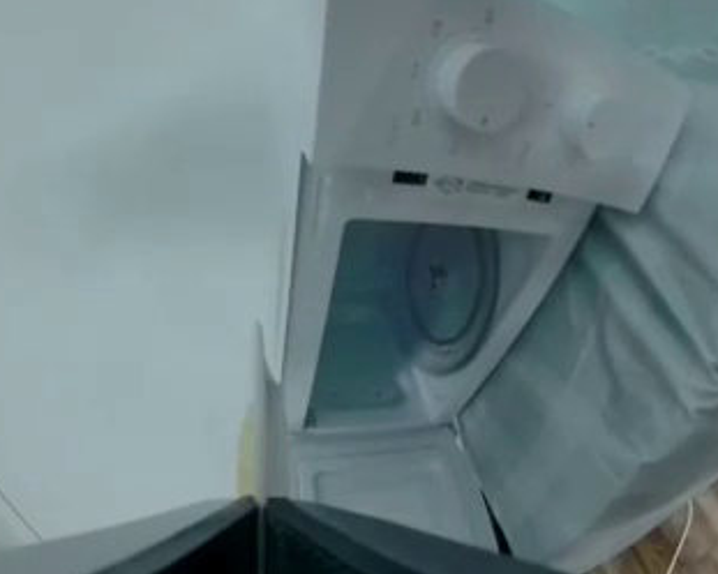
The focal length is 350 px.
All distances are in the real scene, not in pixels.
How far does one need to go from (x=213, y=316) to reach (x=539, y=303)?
0.631 meters

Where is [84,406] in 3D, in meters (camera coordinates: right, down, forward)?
(-0.742, 0.329, 0.726)

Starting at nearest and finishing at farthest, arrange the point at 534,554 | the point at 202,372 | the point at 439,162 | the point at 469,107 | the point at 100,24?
the point at 469,107, the point at 439,162, the point at 534,554, the point at 100,24, the point at 202,372

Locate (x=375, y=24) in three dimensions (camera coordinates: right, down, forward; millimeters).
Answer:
(12, -106, 128)

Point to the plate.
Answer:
[264, 393]

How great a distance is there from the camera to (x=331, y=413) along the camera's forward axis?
1.380 feet

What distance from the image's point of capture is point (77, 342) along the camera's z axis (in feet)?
2.131

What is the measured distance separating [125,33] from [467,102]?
26.12 inches

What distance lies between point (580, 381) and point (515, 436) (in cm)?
10.5

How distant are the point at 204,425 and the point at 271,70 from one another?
0.877m

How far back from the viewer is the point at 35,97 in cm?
44.2

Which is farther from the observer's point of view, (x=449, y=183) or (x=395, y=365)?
(x=395, y=365)

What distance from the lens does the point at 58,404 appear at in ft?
2.296

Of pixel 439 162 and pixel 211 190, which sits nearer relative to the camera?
pixel 439 162

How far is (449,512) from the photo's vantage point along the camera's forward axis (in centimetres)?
37.4

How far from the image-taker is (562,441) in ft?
0.991

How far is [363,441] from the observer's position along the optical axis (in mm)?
407

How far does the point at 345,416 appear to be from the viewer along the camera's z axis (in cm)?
42.3
